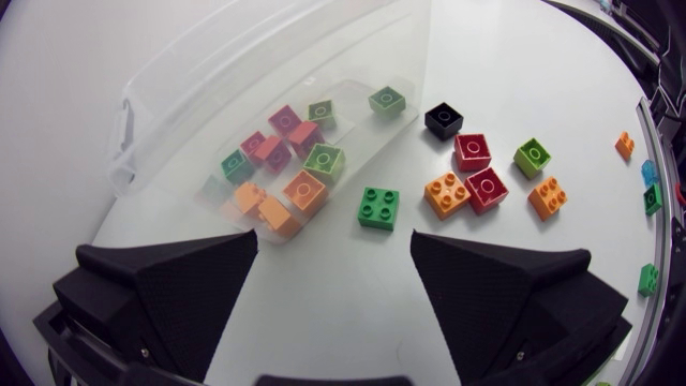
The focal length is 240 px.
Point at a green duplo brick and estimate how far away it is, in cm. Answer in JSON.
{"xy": [377, 210], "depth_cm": 20.5}
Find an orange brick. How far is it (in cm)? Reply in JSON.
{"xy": [446, 194], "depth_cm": 19.2}
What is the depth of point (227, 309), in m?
0.07
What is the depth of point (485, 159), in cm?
19.8
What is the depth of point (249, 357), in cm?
17.4
